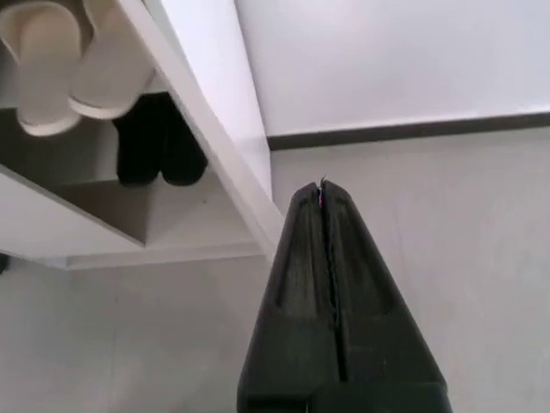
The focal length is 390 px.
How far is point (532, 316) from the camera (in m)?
1.038
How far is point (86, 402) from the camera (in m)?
1.037
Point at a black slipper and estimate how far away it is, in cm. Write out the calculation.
Pixel: (141, 127)
Opposite edges: (118, 143), (164, 139)
Size in pixels = √((164 - 118)² + (143 - 139)²) = 46 px
Real size ≈ 8.9 cm
Distance = focal length × real size / size in pixels = 390 × 8.9 / 46 = 75.5 cm
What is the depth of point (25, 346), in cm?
108.7
